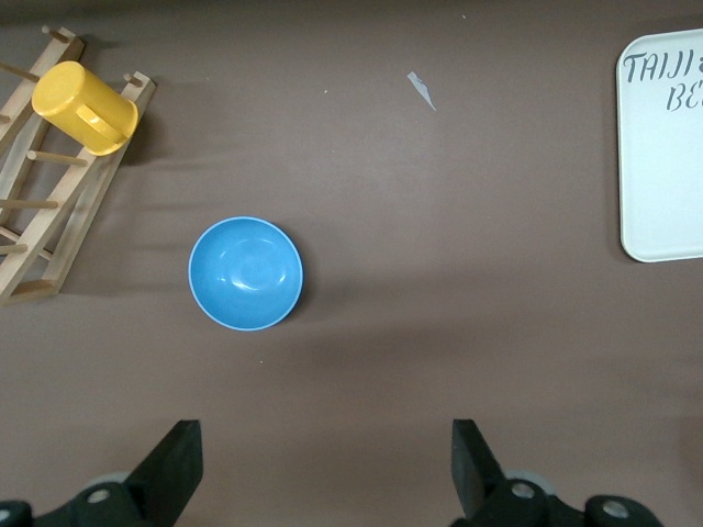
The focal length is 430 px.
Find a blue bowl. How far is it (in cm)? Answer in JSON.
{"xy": [245, 268], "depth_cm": 52.9}
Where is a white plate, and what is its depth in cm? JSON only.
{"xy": [660, 66], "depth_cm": 49.9}
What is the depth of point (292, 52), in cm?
51.0
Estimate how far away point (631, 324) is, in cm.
53.7
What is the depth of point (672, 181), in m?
0.514
